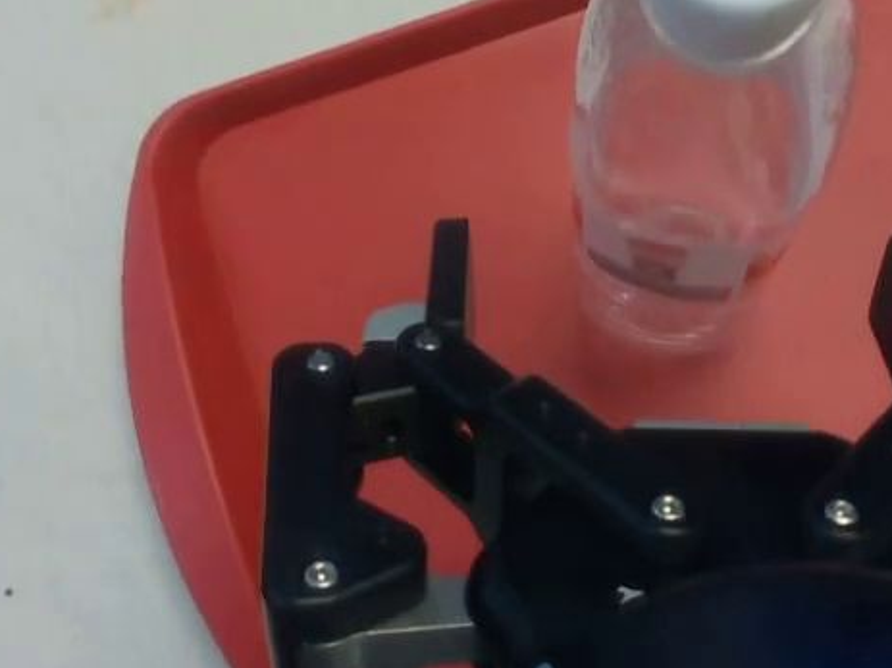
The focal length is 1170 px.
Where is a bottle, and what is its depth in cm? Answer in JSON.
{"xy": [717, 37], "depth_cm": 20.1}
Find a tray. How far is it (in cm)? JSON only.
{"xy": [293, 185], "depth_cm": 43.3}
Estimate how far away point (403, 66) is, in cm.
43.4
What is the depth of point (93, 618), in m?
0.420
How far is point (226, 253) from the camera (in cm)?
43.0
